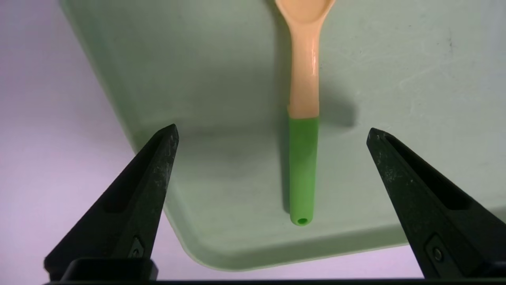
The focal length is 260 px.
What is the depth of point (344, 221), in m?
0.169
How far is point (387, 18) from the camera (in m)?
0.111
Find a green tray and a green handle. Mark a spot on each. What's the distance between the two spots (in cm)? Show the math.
Green tray: at (188, 56), depth ≈ 11.5 cm
Green handle: at (303, 126), depth ≈ 12.0 cm
Difference across the image ≈ 6.1 cm
Depth difference = 12.0 - 11.5 = 0.5 cm
Distance = √(difference across the image² + depth difference²) = √(6.1² + 0.5²) = 6.1 cm
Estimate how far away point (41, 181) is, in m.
0.146
